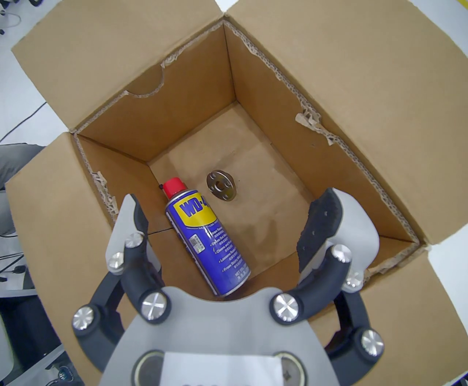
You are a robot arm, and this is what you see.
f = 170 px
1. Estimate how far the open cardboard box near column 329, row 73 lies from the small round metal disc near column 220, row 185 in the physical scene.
20.8 centimetres.
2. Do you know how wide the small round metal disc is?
5.9 centimetres.
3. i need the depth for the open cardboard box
15.2 centimetres.
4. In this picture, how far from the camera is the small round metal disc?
29.7 centimetres.
